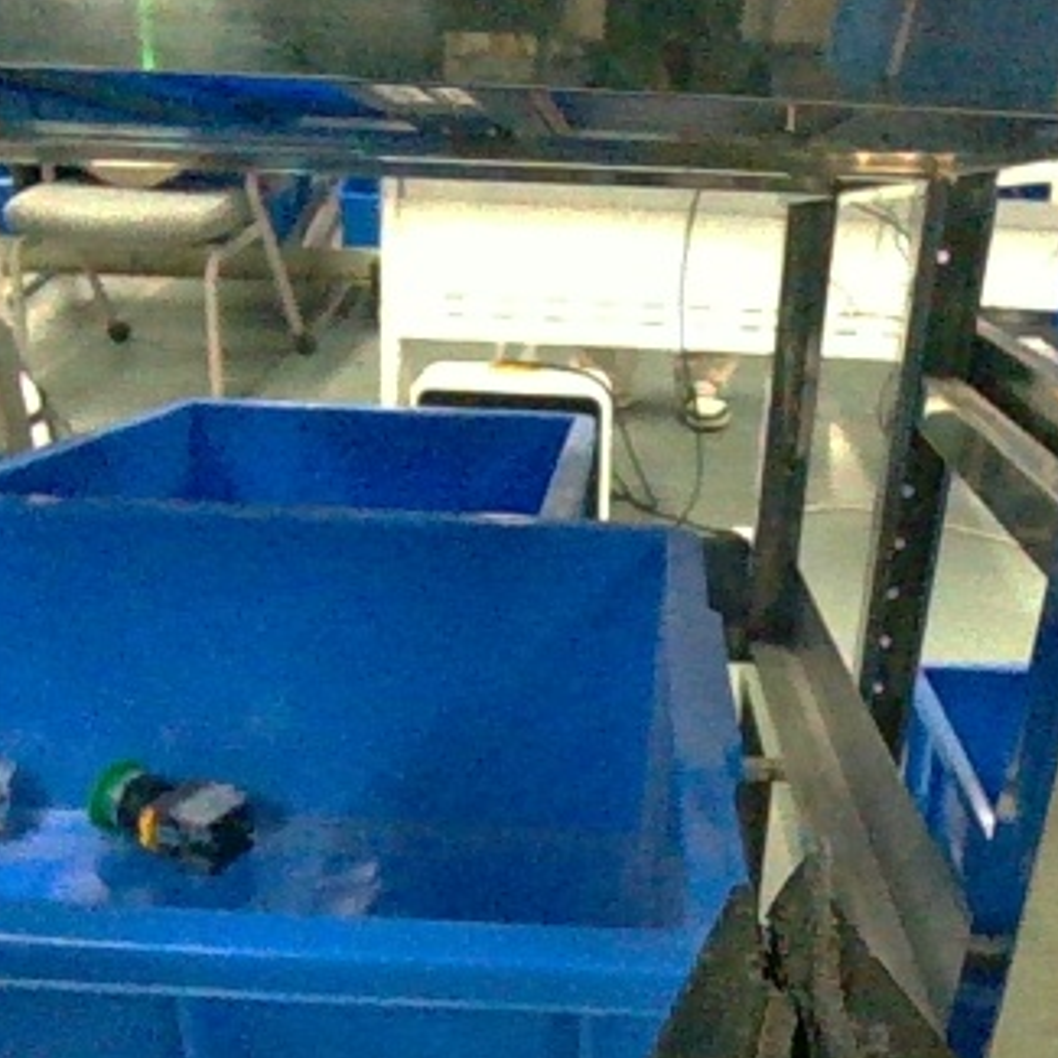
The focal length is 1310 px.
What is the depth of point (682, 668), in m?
0.477
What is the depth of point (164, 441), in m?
1.032
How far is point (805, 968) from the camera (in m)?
0.086
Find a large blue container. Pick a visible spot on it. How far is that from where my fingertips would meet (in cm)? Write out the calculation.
Where the fingertips would meet: at (768, 923), depth ≈ 10.1 cm
Large blue container: at (216, 454), depth ≈ 110.9 cm
Ahead = object depth − fingertip depth = 110.9 − 10.1 = 100.8 cm
Right of the fingertips ≈ -38.0 cm
Down from the fingertips ≈ -17.1 cm
Total distance = √(ahead² + right² + down²) = √(100.8² + (-38.0)² + (-17.1)²) = 109.1 cm
